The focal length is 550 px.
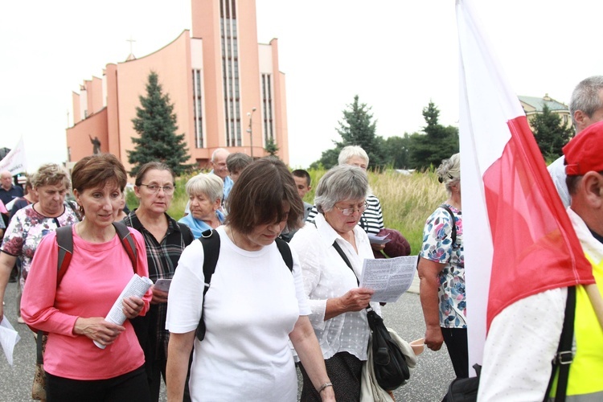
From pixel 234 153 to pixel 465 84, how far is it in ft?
14.6

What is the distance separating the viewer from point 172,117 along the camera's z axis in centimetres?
4641

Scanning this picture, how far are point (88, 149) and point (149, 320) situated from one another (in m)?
62.9

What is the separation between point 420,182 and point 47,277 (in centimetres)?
1201

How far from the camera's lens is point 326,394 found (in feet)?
8.07

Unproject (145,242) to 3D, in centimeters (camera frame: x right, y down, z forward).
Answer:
(-103, 27, 363)

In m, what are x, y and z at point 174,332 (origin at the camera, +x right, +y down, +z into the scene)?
(-0.52, 0.53, 2.22)

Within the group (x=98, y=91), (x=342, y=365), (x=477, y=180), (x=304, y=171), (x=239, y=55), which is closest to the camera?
(x=477, y=180)

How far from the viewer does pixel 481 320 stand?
193cm

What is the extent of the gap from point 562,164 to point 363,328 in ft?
4.33

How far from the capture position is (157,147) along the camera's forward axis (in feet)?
148

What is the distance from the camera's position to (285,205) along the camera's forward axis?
227 centimetres

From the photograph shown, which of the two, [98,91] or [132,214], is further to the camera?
[98,91]

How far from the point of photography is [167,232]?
3.76 m

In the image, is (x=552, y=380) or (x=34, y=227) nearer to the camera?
(x=552, y=380)

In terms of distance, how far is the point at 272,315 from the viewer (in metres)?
2.32

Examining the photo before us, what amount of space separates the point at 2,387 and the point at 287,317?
3837mm

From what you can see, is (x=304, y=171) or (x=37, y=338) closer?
(x=37, y=338)

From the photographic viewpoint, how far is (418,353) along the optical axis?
10.8 ft

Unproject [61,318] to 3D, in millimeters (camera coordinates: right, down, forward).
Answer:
(-1187, 583, 2713)

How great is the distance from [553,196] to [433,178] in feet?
43.5

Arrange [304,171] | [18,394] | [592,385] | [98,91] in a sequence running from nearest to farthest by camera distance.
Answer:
1. [592,385]
2. [18,394]
3. [304,171]
4. [98,91]

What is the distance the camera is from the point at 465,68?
1.94 metres
